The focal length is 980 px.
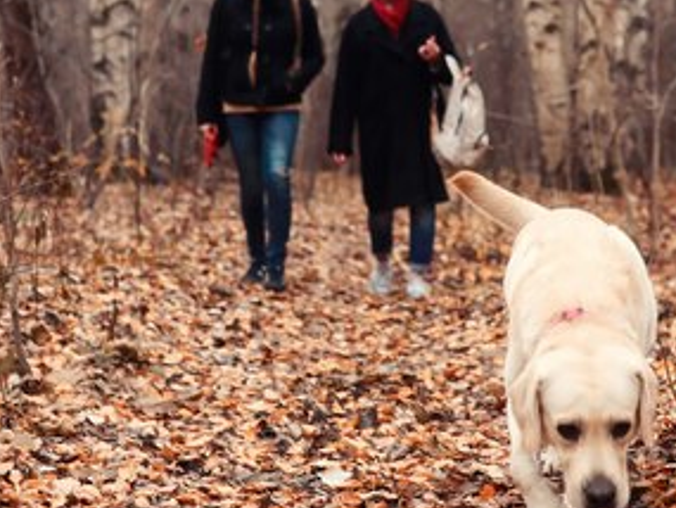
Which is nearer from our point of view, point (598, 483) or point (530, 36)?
point (598, 483)

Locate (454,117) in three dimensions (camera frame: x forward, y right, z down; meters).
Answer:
(6.94, 0.83, -0.97)

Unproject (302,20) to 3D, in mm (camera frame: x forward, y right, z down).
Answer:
(7016, -251, -1668)

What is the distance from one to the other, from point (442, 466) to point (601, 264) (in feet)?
3.68

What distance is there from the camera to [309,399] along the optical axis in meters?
5.16

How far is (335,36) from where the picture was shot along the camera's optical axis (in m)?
14.1

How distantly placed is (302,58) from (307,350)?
7.31ft

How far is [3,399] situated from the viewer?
4.45 m

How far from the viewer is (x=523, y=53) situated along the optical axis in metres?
16.9

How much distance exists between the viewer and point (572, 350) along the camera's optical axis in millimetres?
3338

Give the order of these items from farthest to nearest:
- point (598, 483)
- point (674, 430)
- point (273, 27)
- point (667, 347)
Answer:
point (273, 27), point (667, 347), point (674, 430), point (598, 483)

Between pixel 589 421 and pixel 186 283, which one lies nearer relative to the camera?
pixel 589 421

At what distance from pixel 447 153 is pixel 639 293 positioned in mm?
3047

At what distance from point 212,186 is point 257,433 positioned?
5893 millimetres

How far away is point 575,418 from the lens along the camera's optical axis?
3.17m

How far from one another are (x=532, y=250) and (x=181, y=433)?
182 cm

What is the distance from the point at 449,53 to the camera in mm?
7197

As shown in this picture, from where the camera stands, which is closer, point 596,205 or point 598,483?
point 598,483

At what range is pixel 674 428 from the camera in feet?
14.2

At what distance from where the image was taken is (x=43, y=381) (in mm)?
4762

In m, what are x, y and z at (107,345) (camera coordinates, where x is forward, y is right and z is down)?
(5.38, -1.24, 0.49)

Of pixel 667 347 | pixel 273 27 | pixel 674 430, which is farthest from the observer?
pixel 273 27

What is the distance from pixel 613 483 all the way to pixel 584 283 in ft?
3.02
